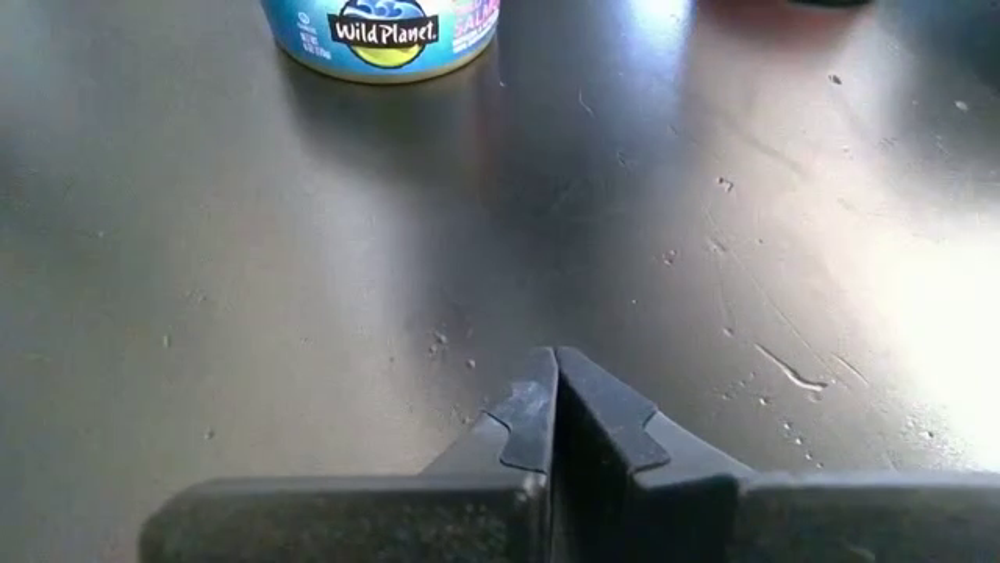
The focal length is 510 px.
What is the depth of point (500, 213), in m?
0.129
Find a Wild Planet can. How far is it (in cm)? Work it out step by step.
Location: (386, 41)
Endpoints: (277, 41), (489, 41)
Size in the image = 489 - 277 = 212 px
Physical size ≈ 6.6 cm
Distance = focal length × physical size / size in the image = 510 × 6.6 / 212 = 15.9 cm
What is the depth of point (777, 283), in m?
0.122
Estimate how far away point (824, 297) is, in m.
0.120
